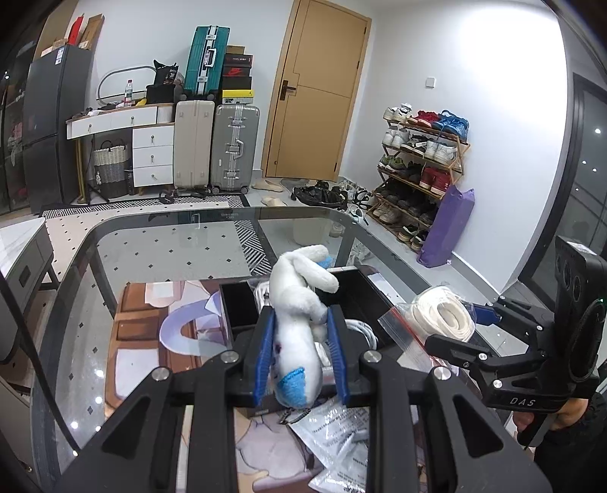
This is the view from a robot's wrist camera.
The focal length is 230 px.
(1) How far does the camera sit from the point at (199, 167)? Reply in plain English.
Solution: From the viewpoint of this photo, the point at (199, 167) is 1602 millimeters away.
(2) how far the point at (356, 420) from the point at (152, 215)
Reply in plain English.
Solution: Going straight from the point at (356, 420) to the point at (152, 215) covers 565 millimeters.
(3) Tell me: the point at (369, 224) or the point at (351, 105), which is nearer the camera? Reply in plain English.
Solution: Of the point at (369, 224) and the point at (351, 105), the camera is closer to the point at (369, 224).
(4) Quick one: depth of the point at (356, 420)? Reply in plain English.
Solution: The point at (356, 420) sits 179 millimeters from the camera.
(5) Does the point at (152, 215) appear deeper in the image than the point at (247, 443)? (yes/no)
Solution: yes
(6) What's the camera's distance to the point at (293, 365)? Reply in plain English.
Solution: The distance from the camera to the point at (293, 365) is 95 millimeters.
